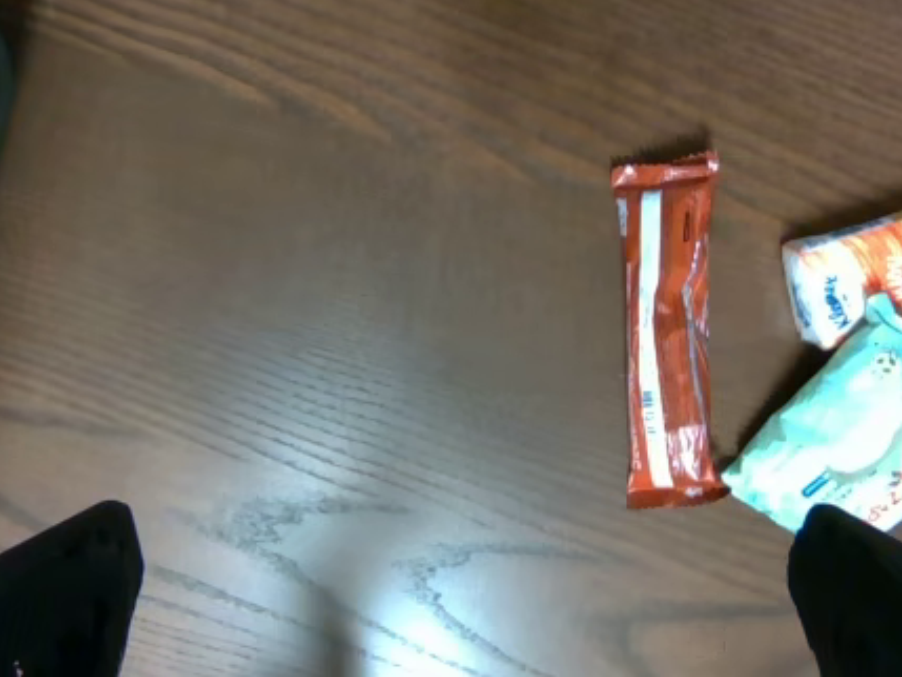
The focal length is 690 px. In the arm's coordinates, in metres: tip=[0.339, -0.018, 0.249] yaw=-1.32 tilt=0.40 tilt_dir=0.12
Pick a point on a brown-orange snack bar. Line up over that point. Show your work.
Brown-orange snack bar: pixel (665, 192)
Going straight down, the gripper lands at: (434, 334)
Offset right in the image ≈ 0.113 m
Offset up in the image ≈ 0.072 m
Image right, in the arm's axes = (cos(yaw), sin(yaw)) = (cos(-1.32), sin(-1.32)) = (0.248, -0.969)
Image up, in the arm's axes = (-sin(yaw), cos(yaw)) = (0.969, 0.248)
Move = offset right * image right + offset up * image up = 0.113 * (0.248, -0.969) + 0.072 * (0.969, 0.248) = (0.098, -0.092) m
Goal = tip + move = (0.339, -0.018) + (0.098, -0.092) = (0.437, -0.110) m
Distance to move = sqrt(0.098^2 + (-0.092)^2) = 0.134 m
Already lined up (within 0.02 m)? 0.134 >= 0.02, so no
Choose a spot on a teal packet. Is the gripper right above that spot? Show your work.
Teal packet: pixel (848, 453)
Going straight down, the gripper lands at: (434, 334)
Offset right in the image ≈ 0.198 m
Offset up in the image ≈ -0.053 m
Image right, in the arm's axes = (cos(yaw), sin(yaw)) = (cos(-1.32), sin(-1.32)) = (0.248, -0.969)
Image up, in the arm's axes = (-sin(yaw), cos(yaw)) = (0.969, 0.248)
Move = offset right * image right + offset up * image up = 0.198 * (0.248, -0.969) + (-0.053) * (0.969, 0.248) = (-0.002, -0.205) m
Goal = tip + move = (0.339, -0.018) + (-0.002, -0.205) = (0.337, -0.223) m
Distance to move = sqrt((-0.002)^2 + (-0.205)^2) = 0.205 m
Lined up (within 0.02 m)? 0.205 >= 0.02, so no
